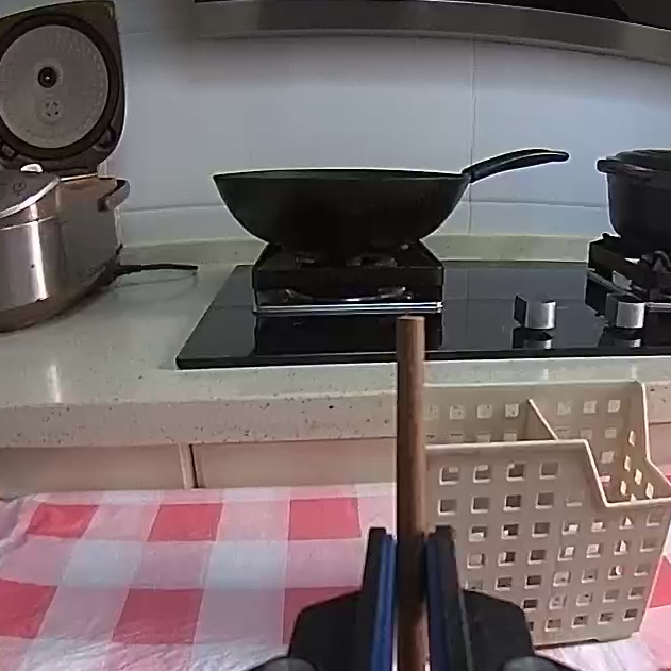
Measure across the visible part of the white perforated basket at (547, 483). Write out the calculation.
Real size: about 15.8 cm
Edges: (548, 385), (556, 643)
Apparent size = sqrt((556 - 548)^2 + (643 - 385)^2) = 258 px
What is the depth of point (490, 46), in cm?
97.2
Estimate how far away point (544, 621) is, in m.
0.365
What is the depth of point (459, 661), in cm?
7.9
